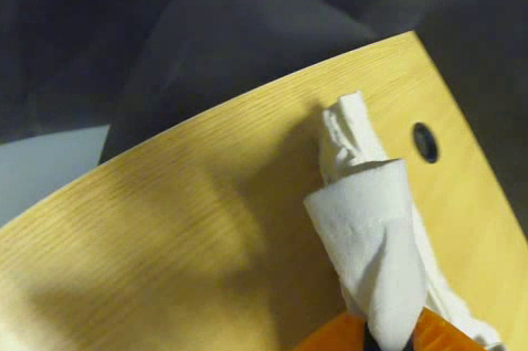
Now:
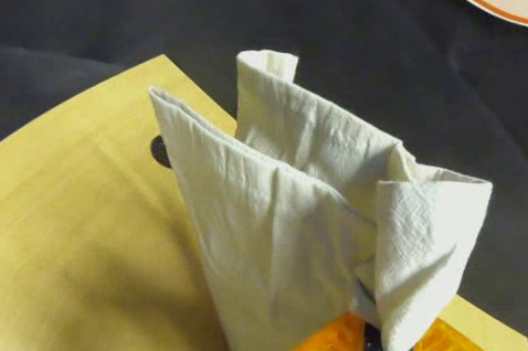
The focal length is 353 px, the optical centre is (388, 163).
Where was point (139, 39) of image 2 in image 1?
[403, 9]
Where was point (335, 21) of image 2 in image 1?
out of view
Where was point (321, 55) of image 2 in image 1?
out of view
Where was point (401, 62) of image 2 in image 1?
out of view
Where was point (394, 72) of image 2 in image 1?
out of view
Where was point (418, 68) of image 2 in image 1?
out of view
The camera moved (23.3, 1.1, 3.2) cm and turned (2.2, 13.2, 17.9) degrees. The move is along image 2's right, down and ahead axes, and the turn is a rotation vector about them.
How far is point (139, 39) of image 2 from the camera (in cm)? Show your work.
Same point in image 1: (403, 9)
Lens distortion: too large to triangulate
Depth ~ 43.0 cm
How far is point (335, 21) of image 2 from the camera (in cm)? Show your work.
Same point in image 1: out of view, so can't triangulate
Depth ~ 39.9 cm
